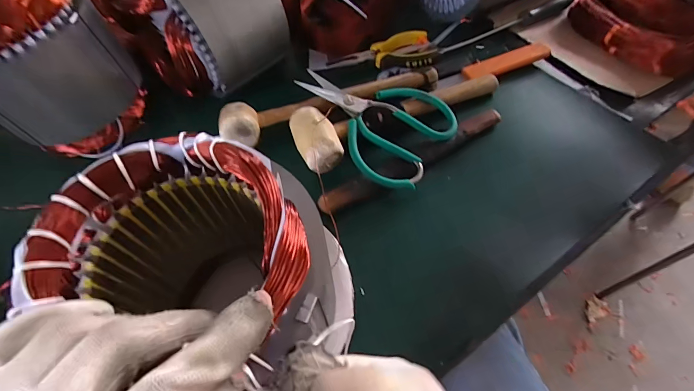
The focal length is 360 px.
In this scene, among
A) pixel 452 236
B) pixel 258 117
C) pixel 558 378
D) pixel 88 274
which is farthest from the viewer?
pixel 558 378

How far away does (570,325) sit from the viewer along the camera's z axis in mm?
1050

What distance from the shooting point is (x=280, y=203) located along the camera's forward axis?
0.18m

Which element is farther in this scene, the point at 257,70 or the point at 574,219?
the point at 257,70

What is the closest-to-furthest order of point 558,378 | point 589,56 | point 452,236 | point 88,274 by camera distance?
point 88,274, point 452,236, point 589,56, point 558,378

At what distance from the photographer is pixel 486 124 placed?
1.335ft

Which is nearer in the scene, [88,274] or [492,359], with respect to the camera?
[88,274]

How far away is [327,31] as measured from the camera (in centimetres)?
50.9

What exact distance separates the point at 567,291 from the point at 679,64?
0.82 metres

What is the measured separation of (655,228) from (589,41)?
1.09 meters

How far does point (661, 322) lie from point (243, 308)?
4.528 ft

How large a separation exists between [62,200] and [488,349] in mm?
486

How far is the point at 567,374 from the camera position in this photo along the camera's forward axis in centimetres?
98.0

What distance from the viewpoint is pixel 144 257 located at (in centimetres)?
24.2

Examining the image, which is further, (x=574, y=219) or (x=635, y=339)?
(x=635, y=339)

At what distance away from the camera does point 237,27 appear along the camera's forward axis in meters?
0.39

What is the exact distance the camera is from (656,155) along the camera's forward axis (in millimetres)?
387

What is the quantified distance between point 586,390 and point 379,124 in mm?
1018

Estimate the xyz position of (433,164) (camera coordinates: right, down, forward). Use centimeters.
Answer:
(9.6, -3.4, 39.4)

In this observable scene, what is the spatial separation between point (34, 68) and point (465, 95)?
457 millimetres

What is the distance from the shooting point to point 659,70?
1.579ft

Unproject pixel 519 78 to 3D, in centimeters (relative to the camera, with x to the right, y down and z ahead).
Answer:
(23.4, -15.9, 48.5)

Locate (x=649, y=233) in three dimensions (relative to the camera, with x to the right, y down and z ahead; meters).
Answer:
(1.078, 0.135, 1.269)
